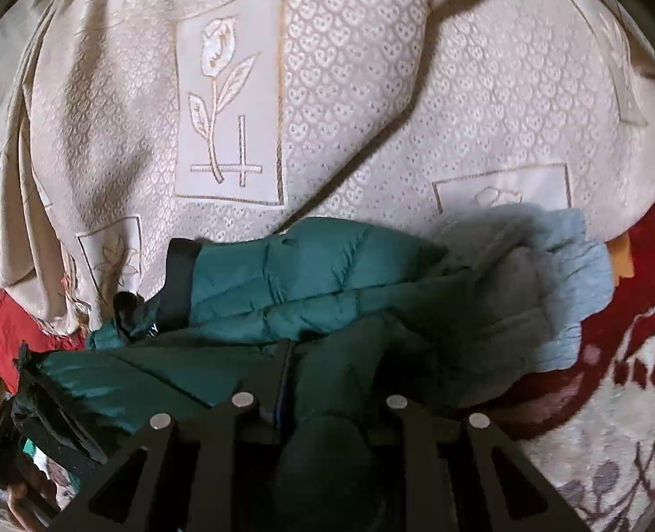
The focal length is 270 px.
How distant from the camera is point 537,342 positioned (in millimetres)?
97

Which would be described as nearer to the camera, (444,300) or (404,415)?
(404,415)

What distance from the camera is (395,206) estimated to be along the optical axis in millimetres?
189

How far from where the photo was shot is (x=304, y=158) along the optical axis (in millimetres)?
163

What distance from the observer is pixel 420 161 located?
0.567ft

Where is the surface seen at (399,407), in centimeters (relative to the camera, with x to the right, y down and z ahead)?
(2.2, 4.3, 7.3)

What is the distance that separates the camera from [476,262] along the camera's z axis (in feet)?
0.398

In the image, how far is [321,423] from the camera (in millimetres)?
68

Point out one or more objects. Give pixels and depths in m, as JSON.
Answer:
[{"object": "beige patterned sofa cover", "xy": [330, 86], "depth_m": 0.133}, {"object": "dark green puffer jacket", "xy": [293, 281], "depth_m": 0.146}]

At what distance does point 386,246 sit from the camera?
0.431 feet

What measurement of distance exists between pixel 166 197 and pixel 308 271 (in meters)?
0.172

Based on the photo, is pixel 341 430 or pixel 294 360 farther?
pixel 294 360

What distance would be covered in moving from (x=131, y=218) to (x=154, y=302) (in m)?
0.101

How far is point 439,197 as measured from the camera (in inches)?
7.19

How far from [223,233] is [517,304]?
0.685ft

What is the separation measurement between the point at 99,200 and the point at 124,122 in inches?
3.25

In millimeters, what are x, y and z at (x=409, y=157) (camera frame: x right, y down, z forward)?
(56, -75, 172)
